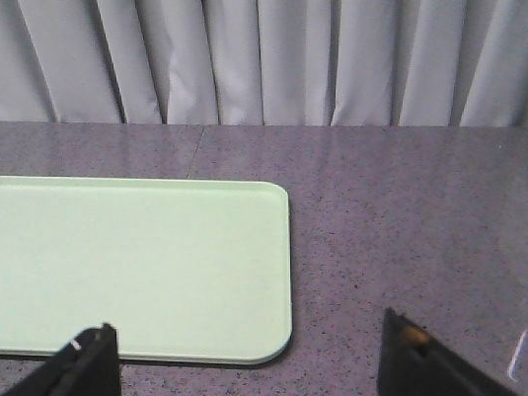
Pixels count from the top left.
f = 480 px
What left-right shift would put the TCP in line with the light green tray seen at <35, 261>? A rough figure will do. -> Left by 20 cm.
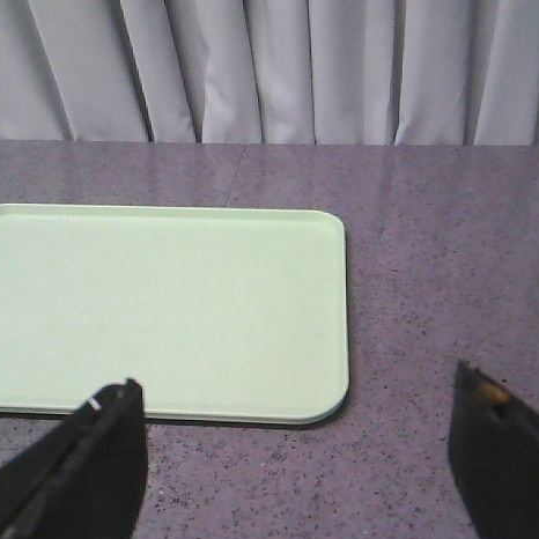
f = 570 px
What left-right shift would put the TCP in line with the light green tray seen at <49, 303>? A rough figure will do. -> Left by 20 cm.
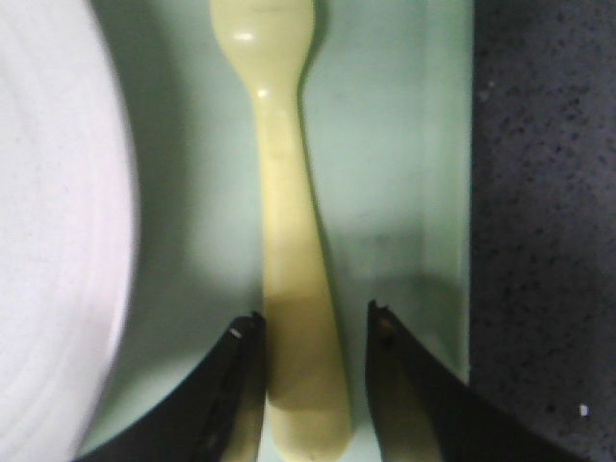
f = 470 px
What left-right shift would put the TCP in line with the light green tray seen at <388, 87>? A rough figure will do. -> Right by 2 cm.
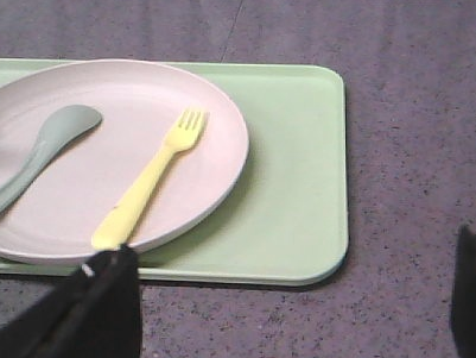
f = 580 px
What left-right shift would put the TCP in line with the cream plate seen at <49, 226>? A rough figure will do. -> Left by 17 cm.
